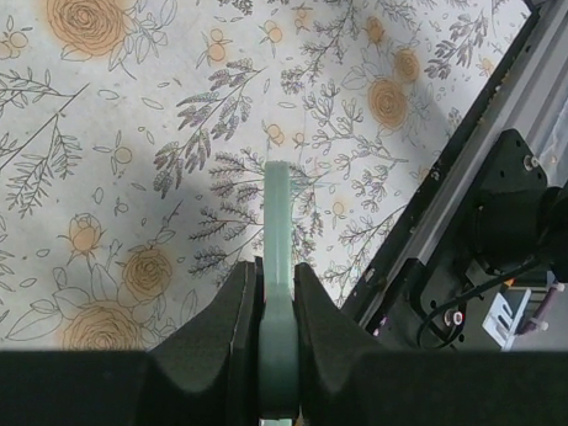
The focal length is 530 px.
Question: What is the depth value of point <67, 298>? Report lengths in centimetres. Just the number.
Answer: 26.3

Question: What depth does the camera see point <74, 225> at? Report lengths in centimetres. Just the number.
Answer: 26.8

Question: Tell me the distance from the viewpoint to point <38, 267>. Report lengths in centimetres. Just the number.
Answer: 25.8

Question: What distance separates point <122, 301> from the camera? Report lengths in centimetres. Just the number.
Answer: 27.8

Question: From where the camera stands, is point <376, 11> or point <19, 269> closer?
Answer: point <19, 269>

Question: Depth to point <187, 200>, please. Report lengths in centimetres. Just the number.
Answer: 30.3

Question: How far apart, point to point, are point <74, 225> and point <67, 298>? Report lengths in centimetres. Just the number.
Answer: 3.6

